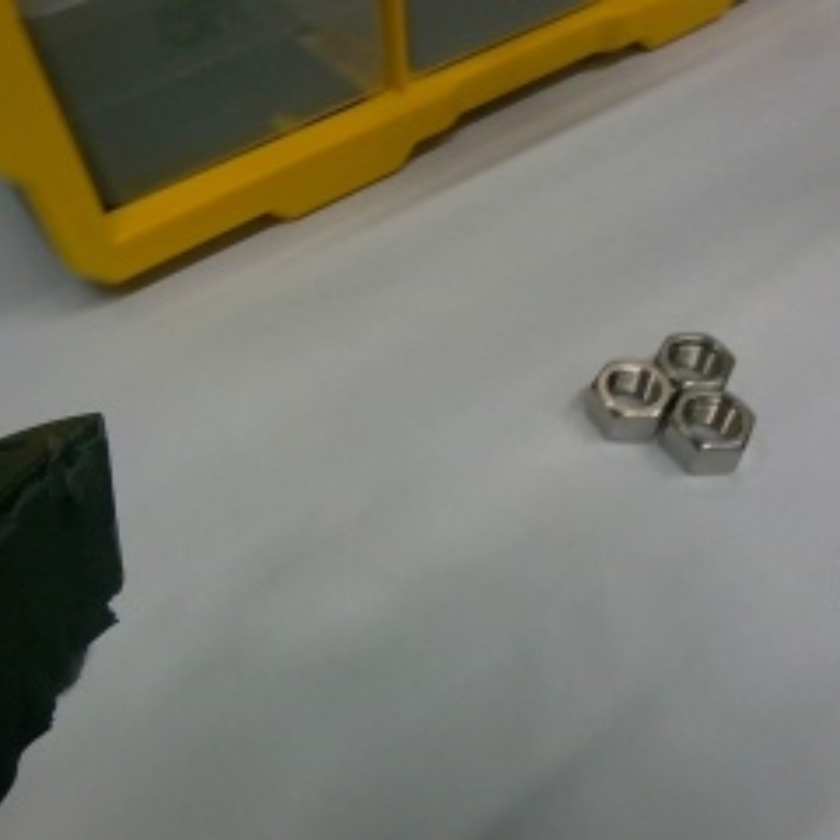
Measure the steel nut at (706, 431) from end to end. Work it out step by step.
Physical size ≈ 2.3 cm
Opposite edges: (693, 474), (719, 395)
Size in pixels = √((719 - 693)² + (474 - 395)²) = 83 px
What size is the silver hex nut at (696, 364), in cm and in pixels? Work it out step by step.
Physical size ≈ 2.2 cm
Opposite edges: (656, 364), (733, 364)
Size in pixels = 733 - 656 = 77 px
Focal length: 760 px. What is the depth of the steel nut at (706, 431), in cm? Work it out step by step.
Depth = focal length × physical size / size in pixels = 760 × 2.3 / 83 = 21.1 cm
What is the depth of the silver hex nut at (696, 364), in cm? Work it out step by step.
Depth = focal length × physical size / size in pixels = 760 × 2.2 / 77 = 21.7 cm
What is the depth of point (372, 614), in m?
0.186
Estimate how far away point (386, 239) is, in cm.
27.2
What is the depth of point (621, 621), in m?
0.182
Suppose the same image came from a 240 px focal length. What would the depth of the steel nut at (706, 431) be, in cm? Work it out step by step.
Depth = focal length × physical size / size in pixels = 240 × 2.3 / 83 = 6.7 cm
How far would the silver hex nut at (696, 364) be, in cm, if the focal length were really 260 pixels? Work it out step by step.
Depth = focal length × physical size / size in pixels = 260 × 2.2 / 77 = 7.4 cm
